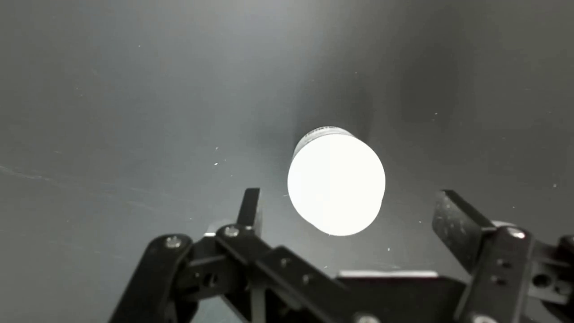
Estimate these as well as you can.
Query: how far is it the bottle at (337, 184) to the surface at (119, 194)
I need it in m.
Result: 0.198
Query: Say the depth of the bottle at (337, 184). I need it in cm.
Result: 17.4
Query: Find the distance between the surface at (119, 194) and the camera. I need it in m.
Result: 0.277
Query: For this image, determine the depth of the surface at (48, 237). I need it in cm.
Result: 28.8
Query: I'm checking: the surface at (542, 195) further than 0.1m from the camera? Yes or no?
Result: yes
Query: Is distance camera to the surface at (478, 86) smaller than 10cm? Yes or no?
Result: no
